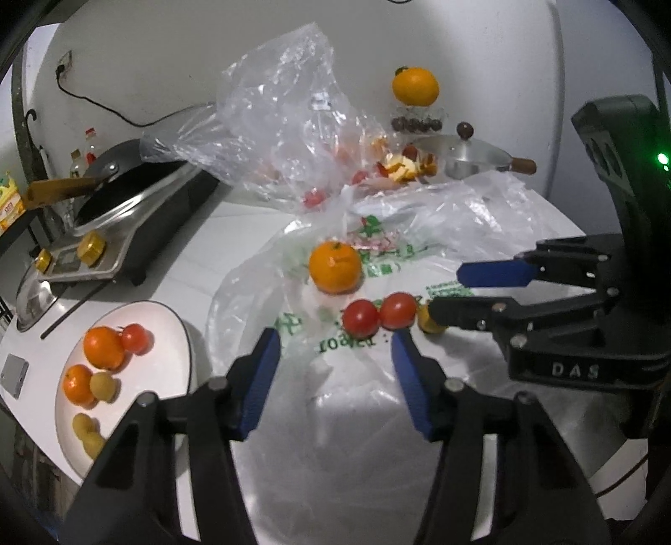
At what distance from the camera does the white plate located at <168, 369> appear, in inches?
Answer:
6.5 inches
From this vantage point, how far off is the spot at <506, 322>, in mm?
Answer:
94 millimeters
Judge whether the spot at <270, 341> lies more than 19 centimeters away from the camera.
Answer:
no
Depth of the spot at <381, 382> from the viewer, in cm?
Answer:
15.8 centimeters
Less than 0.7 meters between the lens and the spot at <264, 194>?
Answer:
yes
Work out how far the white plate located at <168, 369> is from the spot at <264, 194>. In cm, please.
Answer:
27.3 centimeters
